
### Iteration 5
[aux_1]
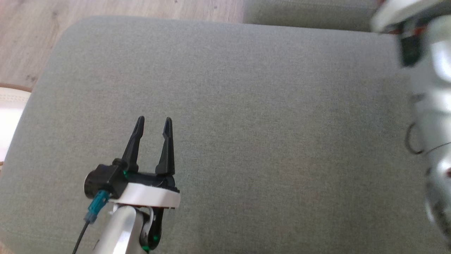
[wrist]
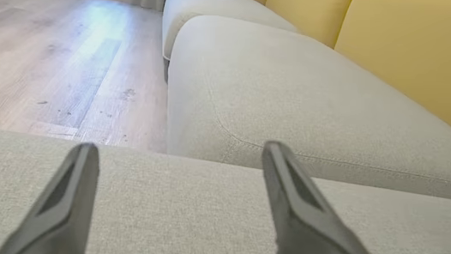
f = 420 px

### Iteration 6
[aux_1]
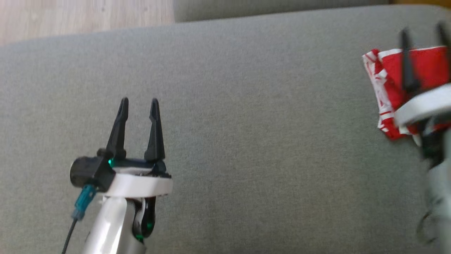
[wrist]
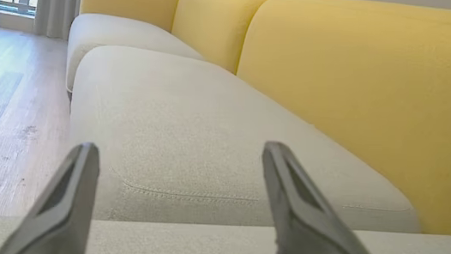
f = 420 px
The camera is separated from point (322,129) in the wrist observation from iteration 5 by 69 cm.
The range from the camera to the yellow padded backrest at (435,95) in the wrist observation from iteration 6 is 82 cm.
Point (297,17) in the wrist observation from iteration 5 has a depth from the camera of 212 cm.
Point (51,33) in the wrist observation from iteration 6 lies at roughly 334 cm from the camera.
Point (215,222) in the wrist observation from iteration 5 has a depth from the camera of 33 cm.
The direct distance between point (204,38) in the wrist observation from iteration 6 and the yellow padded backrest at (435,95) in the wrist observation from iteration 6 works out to 139 cm.
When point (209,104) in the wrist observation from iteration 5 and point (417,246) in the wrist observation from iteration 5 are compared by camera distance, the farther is point (209,104) in the wrist observation from iteration 5.
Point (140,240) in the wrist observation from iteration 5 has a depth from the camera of 28 cm.
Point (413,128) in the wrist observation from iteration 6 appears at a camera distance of 85 cm.
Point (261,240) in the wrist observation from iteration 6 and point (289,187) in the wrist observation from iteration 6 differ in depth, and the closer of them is point (289,187) in the wrist observation from iteration 6.
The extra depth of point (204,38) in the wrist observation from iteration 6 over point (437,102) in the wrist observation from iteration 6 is 125 cm.
